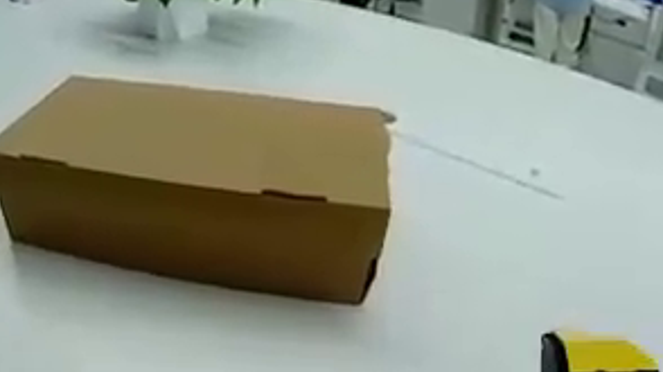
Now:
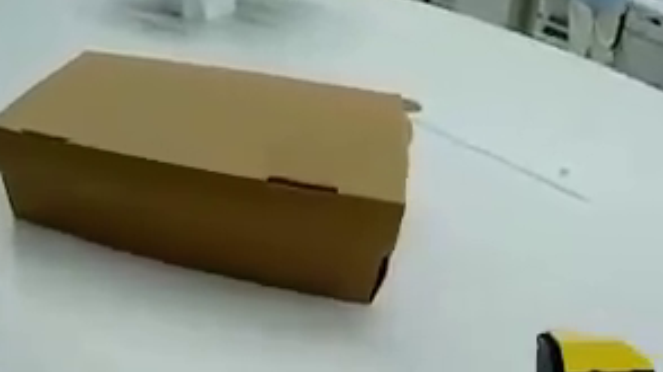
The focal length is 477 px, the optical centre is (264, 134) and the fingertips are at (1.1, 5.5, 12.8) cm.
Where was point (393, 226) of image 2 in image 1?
[380, 231]
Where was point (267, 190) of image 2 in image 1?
[259, 202]
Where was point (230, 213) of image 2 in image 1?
[222, 225]
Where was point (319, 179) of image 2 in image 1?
[308, 190]
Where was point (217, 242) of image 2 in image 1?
[211, 254]
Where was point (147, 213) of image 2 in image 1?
[143, 229]
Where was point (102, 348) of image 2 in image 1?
[105, 359]
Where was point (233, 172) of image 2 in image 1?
[226, 187]
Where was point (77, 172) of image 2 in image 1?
[73, 193]
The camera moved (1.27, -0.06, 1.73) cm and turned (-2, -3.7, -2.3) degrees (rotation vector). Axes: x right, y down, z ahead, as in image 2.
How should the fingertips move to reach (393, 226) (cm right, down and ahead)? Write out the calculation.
In image 1: (380, 231)
Lens distortion: too large to triangulate
Depth ≈ 26.7 cm
Right of the camera ≈ 7.5 cm
Down from the camera ≈ 5.4 cm
From the fingertips = (right, down, depth) - fingertips = (7.5, 5.4, 26.7) - (1.1, 5.5, 12.8) = (6.4, -0.1, 13.9) cm
Between the fingers? no
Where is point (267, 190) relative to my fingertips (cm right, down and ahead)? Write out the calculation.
In image 1: (259, 202)
Lens distortion: small
Without the rotation = (259, 202) rotated by (2, 3.7, 2.3) degrees = (287, 186)
Shift in x = 287 - 267 = 20 px
Pixels from centre = 287 - 264 = 23 px
Depth = (focal length × move right - pixels from centre × move ahead) / shift = (477 × 1.27 - 23 × 1.73) / 20 = (605.79 - 39.79) / 20 = 566 / 20 = 28.3 cm
Right of the camera = (x - centre x) × depth / focal length = (267 - 264) × 28.3 / 477 = 0.2 cm
Down from the camera = (y - centre y) × depth / focal length = (190 - 134) × 28.3 / 477 = 3.3 cm
From the fingertips = (right, down, depth) - fingertips = (0.2, 3.3, 28.3) - (1.1, 5.5, 12.8) = (-0.9, -2.2, 15.5) cm
Between the fingers? no
